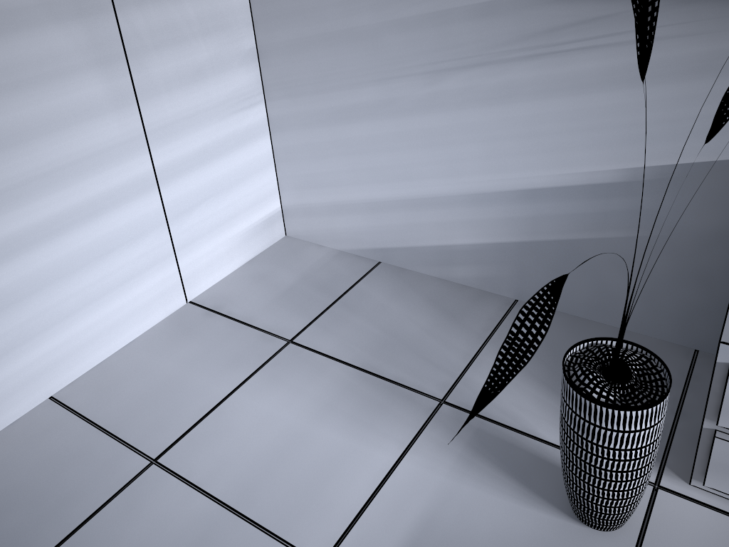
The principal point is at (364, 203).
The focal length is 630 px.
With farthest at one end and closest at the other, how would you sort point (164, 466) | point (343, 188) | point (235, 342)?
point (343, 188) > point (235, 342) > point (164, 466)

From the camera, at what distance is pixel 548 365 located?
200 cm

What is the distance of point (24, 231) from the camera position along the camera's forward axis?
1.89 m

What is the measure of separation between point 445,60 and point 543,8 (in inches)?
14.6

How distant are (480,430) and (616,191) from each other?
833 mm

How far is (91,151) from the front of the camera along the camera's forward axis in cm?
202

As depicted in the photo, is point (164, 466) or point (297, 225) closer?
point (164, 466)

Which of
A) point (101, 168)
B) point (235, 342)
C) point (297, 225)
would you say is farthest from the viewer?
point (297, 225)

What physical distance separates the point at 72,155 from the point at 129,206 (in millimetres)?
283

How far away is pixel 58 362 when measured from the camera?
6.77ft

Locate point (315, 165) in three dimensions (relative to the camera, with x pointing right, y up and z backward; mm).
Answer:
(-205, 160, -2633)

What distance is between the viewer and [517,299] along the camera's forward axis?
2.33m

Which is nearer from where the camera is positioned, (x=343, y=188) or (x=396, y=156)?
(x=396, y=156)

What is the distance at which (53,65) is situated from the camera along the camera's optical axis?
186cm

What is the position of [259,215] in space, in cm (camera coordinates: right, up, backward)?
(-46, -5, -275)

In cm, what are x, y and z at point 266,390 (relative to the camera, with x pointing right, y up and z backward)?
(-31, -60, -200)

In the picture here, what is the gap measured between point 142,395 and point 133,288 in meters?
0.41

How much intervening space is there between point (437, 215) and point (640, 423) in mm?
1217

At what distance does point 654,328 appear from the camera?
6.77ft

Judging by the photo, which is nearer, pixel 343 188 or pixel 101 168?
pixel 101 168

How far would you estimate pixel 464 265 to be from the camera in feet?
7.88

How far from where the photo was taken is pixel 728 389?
1386mm

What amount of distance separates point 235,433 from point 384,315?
70cm
